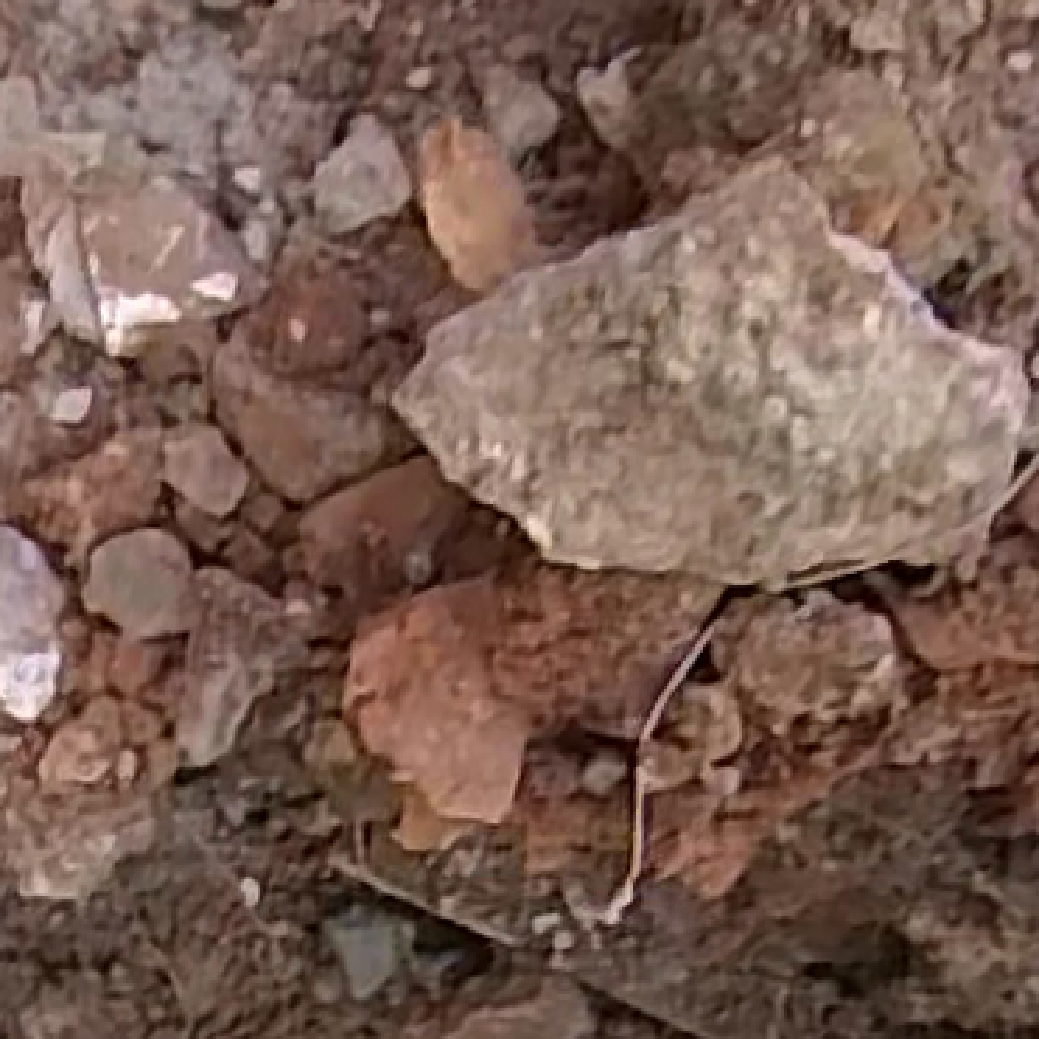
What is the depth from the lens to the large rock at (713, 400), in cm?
42.7
